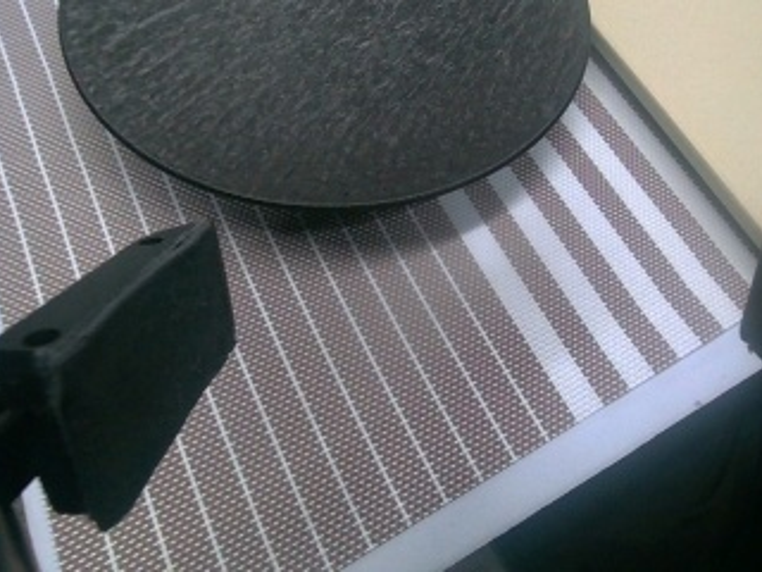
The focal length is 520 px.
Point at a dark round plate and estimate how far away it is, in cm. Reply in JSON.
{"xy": [301, 101], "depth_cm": 19.9}
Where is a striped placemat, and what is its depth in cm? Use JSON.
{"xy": [456, 318], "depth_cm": 18.3}
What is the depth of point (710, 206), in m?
0.213
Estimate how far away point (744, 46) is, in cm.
24.7
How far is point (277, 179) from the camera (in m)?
0.177
